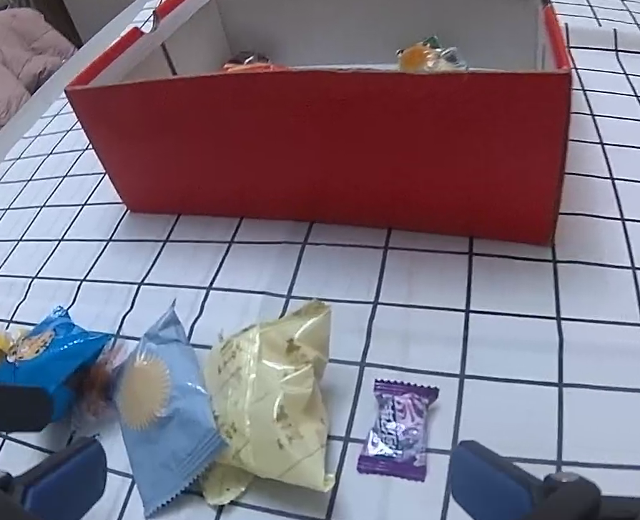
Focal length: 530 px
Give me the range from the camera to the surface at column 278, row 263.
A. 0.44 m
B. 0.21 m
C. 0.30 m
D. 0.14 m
C.
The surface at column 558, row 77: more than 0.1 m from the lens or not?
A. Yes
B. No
A.
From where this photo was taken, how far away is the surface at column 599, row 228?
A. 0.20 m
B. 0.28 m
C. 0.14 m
B.
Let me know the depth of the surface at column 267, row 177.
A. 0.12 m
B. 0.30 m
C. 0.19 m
B.
